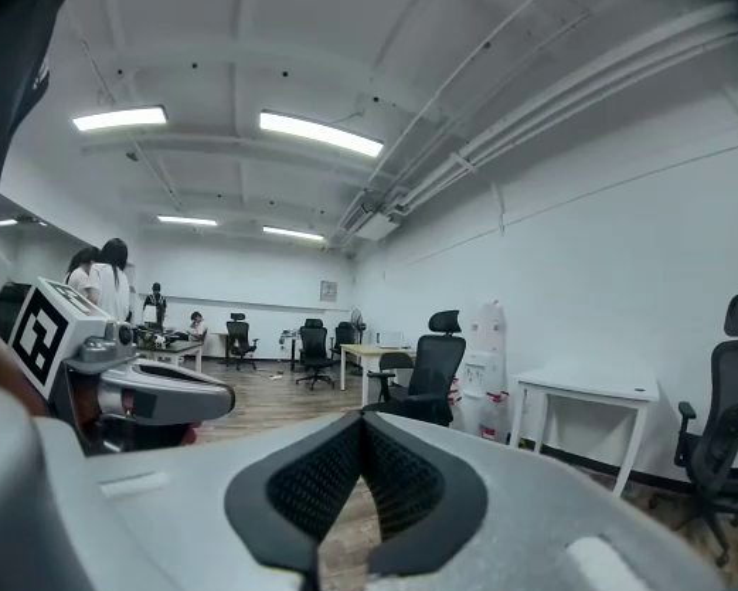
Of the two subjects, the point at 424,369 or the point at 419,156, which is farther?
the point at 419,156

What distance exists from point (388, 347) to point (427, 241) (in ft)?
5.26

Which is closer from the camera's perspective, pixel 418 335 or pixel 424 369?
pixel 424 369

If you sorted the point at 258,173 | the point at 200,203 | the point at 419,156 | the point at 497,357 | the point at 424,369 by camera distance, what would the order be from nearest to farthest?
1. the point at 424,369
2. the point at 497,357
3. the point at 419,156
4. the point at 258,173
5. the point at 200,203

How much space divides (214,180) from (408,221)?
3283mm

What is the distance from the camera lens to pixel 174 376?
6.03 inches

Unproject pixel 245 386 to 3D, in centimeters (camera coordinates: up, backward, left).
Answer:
(-135.6, -277.6, 186.8)

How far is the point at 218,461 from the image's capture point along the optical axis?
4.3 centimetres

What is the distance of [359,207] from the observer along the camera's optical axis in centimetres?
324.2

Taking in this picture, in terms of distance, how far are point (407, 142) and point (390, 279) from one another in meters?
2.19

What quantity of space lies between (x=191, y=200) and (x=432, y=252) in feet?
14.17

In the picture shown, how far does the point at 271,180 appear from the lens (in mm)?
3024

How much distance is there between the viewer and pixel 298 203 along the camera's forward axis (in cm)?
370.6

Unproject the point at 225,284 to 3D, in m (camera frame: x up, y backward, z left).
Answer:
(0.289, -4.217, 3.183)

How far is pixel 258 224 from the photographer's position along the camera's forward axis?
425.3 cm

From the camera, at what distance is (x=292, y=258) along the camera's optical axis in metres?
4.89

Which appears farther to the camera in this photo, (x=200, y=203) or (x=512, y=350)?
(x=200, y=203)

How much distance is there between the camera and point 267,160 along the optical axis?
226.2 cm

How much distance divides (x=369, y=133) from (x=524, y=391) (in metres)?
2.98

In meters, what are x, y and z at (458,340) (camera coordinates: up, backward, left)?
(-0.310, -1.401, -0.623)

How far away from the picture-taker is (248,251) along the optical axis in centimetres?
448.3

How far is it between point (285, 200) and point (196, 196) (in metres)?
1.70

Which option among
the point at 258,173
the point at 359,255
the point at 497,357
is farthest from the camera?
the point at 359,255
